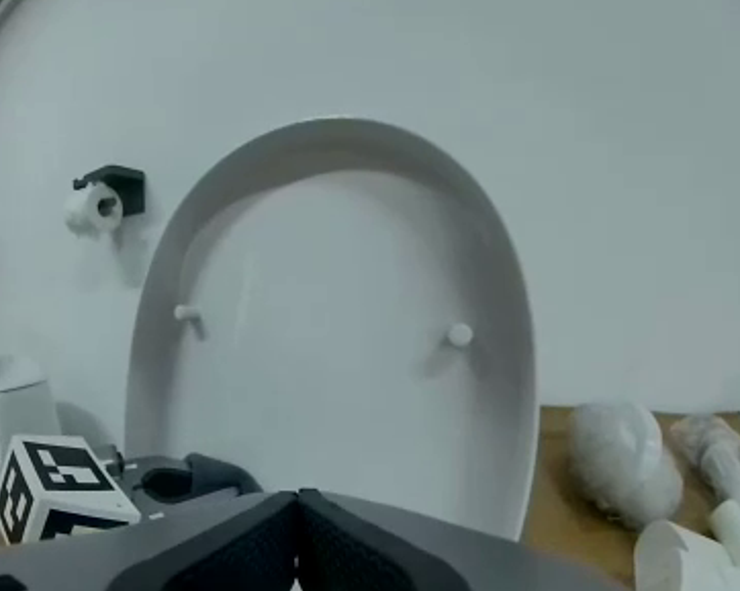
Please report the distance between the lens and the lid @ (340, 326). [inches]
9.3 in.
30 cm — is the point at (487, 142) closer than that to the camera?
No.
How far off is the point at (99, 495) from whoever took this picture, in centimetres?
11.4 cm.
